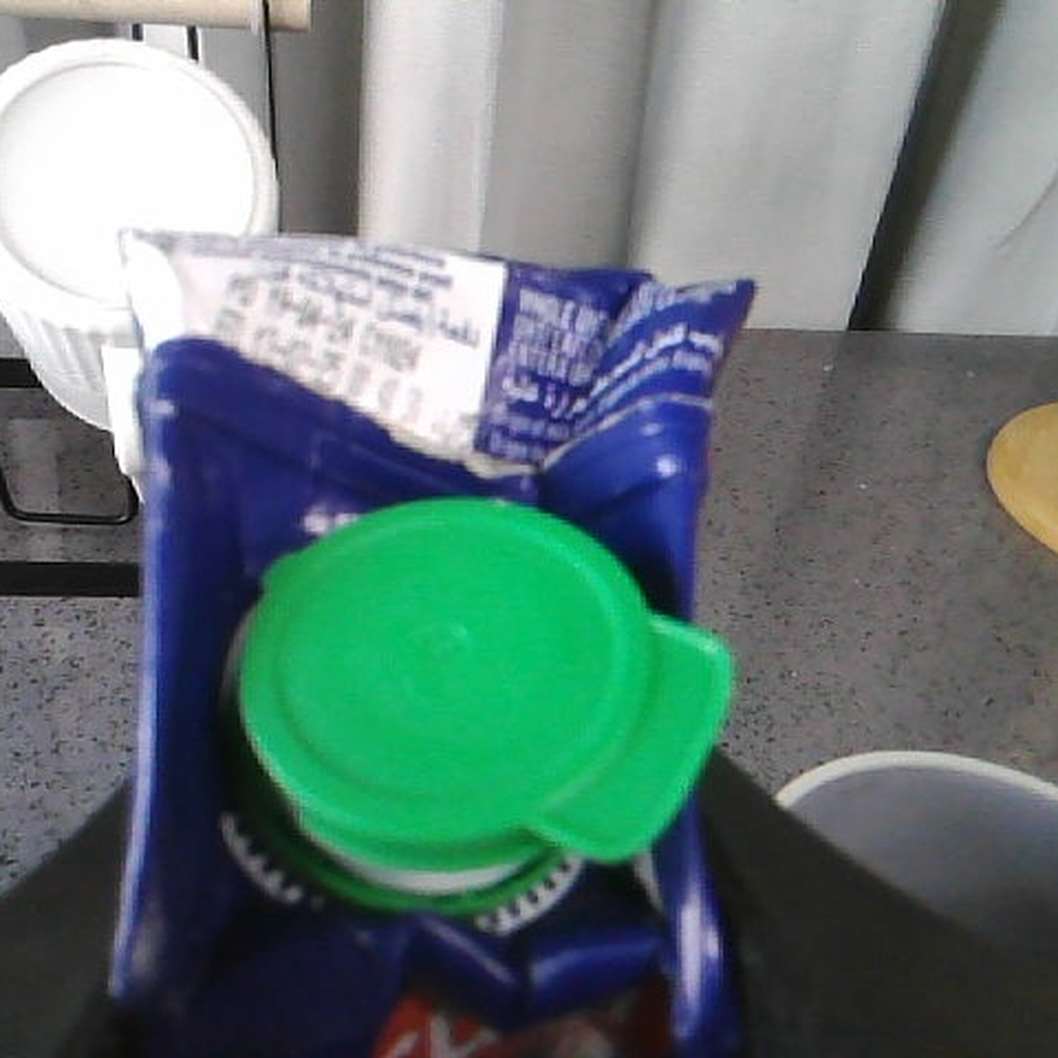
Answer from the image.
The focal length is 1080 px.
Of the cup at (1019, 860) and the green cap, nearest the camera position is the green cap.
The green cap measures 3 cm across.
